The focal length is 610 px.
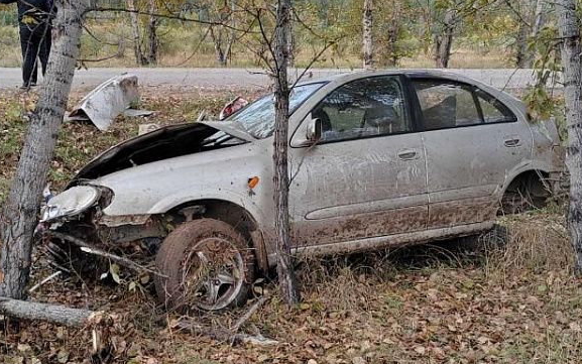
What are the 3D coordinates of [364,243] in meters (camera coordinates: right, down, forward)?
(0.57, 0.48, 4.71)

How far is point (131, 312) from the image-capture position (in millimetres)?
3992

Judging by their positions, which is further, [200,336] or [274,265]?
[274,265]

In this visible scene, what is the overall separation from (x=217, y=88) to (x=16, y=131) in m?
5.01

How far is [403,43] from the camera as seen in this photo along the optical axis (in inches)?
776

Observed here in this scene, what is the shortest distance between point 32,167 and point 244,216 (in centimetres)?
148

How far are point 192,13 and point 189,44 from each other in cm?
1892

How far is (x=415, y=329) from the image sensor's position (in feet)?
13.1

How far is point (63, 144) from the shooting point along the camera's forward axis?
766 centimetres

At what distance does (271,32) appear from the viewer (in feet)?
13.8

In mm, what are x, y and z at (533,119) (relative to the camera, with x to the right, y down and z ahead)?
(2045, -528, 5121)

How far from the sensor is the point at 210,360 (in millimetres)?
3546

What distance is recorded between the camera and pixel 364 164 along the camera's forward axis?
15.3ft

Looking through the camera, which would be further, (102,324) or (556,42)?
(556,42)

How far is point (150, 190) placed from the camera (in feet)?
13.4

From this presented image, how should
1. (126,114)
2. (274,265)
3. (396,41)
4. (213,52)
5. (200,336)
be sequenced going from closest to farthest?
(200,336), (274,265), (126,114), (396,41), (213,52)

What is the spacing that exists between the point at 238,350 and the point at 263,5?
229 centimetres

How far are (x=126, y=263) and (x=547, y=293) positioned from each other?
119 inches

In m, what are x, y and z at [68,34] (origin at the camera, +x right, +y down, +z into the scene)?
(-1.32, -0.87, 3.60)

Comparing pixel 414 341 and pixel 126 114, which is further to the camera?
pixel 126 114

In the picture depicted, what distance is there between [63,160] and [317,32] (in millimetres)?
3959

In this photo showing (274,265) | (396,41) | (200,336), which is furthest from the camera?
(396,41)

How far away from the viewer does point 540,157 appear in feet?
17.5
